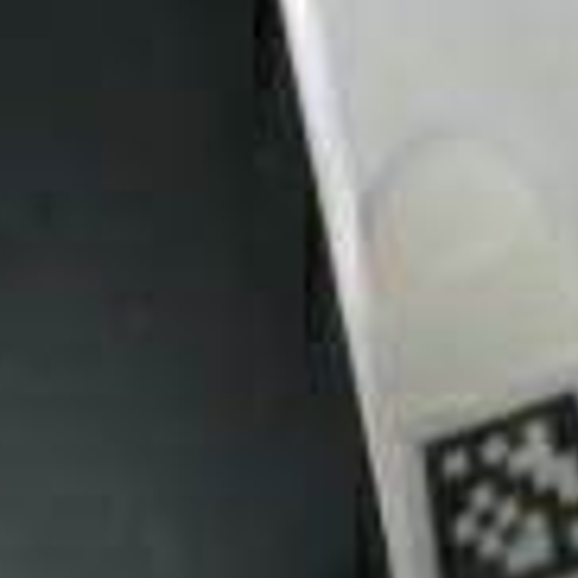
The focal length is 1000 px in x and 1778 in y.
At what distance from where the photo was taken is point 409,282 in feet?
0.473

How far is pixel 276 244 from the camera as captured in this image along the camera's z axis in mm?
170

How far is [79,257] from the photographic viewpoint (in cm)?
16.9

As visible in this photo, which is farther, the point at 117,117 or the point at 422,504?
the point at 117,117

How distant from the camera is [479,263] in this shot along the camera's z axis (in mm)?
138

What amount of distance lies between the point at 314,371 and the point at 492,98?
41mm

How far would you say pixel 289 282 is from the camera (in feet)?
0.563

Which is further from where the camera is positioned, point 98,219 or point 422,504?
point 98,219

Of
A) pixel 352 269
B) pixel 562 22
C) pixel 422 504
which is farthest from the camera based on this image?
pixel 562 22

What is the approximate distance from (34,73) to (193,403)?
4.0cm

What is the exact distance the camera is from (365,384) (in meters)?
0.135

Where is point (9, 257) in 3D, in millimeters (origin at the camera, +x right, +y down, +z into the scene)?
(-44, -3, 169)

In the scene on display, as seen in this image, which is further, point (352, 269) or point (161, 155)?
point (161, 155)

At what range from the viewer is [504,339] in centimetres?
12.2

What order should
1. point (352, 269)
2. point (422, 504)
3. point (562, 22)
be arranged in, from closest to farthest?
point (422, 504) → point (352, 269) → point (562, 22)

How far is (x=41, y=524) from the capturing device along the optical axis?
0.601ft

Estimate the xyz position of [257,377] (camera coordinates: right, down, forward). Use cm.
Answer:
(-0.5, 0.9, 17.6)

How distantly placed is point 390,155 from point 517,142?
0.070 ft

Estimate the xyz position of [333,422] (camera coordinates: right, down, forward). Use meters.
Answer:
(0.008, 0.013, 0.179)

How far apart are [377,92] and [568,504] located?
65 millimetres

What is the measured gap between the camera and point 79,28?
0.159 metres

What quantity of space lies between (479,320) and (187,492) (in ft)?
0.239

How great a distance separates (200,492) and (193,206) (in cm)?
3.2
